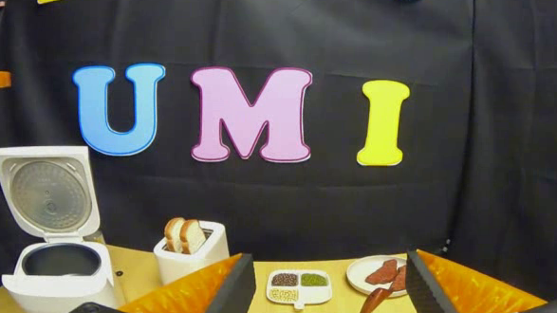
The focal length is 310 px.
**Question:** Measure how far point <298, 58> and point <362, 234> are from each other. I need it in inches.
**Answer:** The segment joining point <298, 58> and point <362, 234> has a length of 26.0 inches.

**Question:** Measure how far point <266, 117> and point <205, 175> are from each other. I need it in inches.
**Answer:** The segment joining point <266, 117> and point <205, 175> has a length of 10.5 inches.

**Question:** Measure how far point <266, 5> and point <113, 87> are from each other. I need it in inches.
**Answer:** The segment joining point <266, 5> and point <113, 87> has a length of 21.8 inches.

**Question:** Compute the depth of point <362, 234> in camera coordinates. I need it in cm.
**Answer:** The depth of point <362, 234> is 94.0 centimeters.

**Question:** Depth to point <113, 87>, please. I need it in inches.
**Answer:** The camera sees point <113, 87> at a depth of 32.6 inches.

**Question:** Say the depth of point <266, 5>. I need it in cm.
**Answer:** Measured from the camera, point <266, 5> is 80.9 centimeters away.

